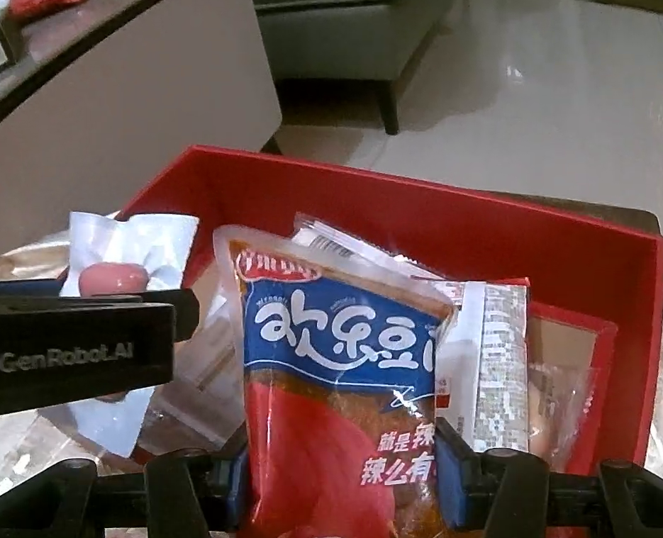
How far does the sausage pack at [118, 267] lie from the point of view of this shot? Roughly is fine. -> Approximately 20cm.
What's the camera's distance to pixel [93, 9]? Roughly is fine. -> Approximately 47cm.
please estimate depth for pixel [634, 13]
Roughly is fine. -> Approximately 128cm.
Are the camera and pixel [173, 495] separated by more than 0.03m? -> Yes.
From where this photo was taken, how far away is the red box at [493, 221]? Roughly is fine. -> Approximately 26cm.
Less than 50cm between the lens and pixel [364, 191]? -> Yes.
